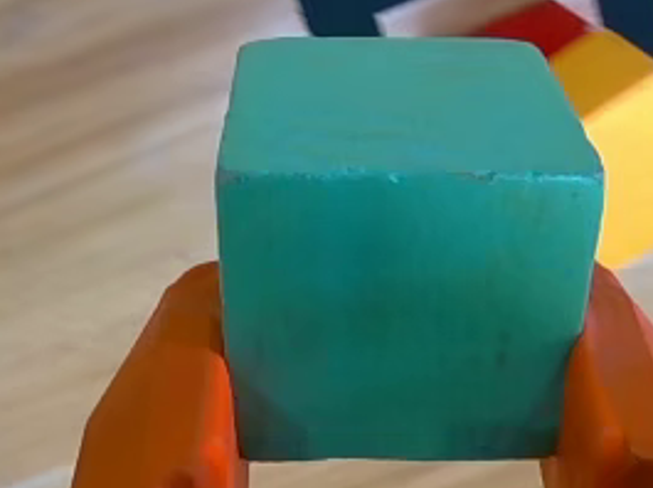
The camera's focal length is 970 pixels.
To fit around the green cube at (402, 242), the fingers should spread 4.0cm.
